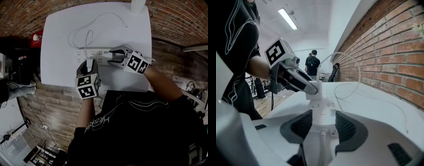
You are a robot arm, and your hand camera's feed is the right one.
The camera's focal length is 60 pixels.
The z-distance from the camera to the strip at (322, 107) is 12.8 centimetres.
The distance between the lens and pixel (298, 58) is 18.0 centimetres.
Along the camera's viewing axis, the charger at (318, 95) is 16.5 centimetres out.
